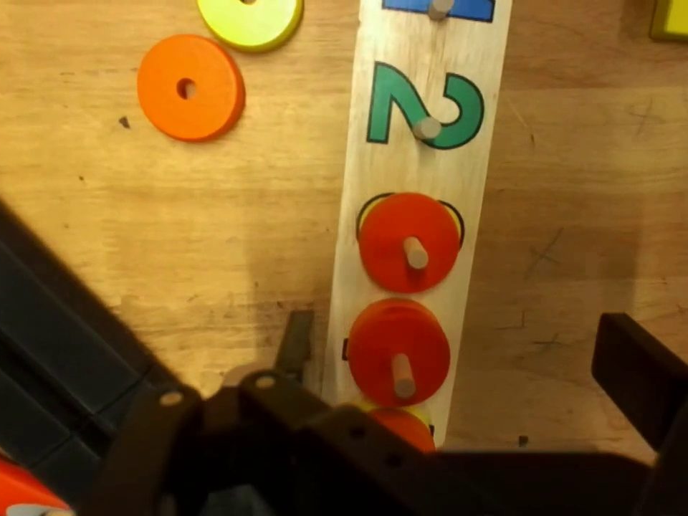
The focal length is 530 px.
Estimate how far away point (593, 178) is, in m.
0.21
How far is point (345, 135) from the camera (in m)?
0.20
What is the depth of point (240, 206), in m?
0.21
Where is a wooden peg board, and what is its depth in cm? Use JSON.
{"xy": [449, 171], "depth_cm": 19.5}
